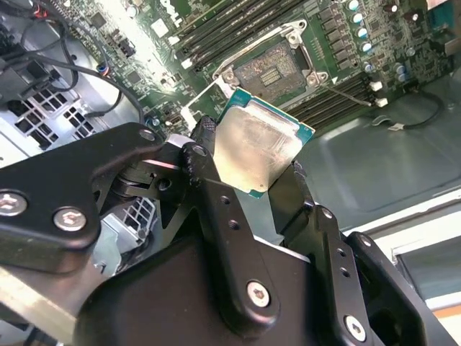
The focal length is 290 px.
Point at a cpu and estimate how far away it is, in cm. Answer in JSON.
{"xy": [259, 148], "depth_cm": 14.2}
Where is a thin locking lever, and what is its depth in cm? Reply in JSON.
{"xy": [352, 98], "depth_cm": 30.0}
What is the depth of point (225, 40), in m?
0.272
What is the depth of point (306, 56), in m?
0.278
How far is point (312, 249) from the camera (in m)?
0.099
